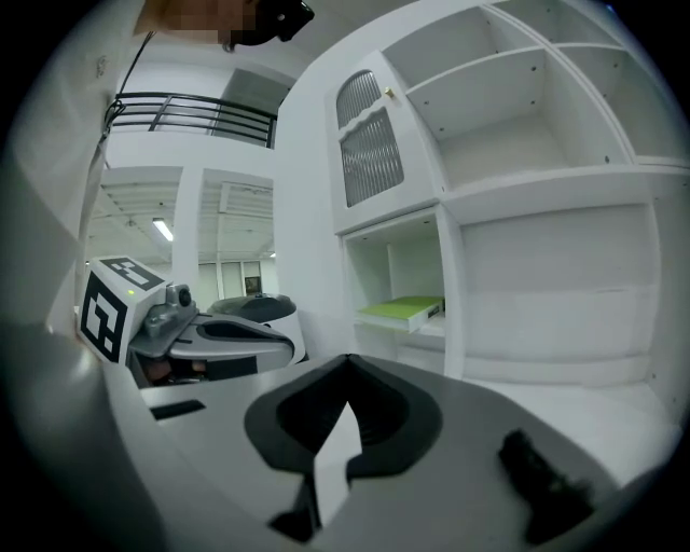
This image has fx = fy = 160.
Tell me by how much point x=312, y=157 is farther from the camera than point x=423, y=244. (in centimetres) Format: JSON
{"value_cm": 51.5}
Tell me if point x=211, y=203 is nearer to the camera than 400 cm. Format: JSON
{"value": true}
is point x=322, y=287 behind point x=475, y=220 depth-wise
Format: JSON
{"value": true}
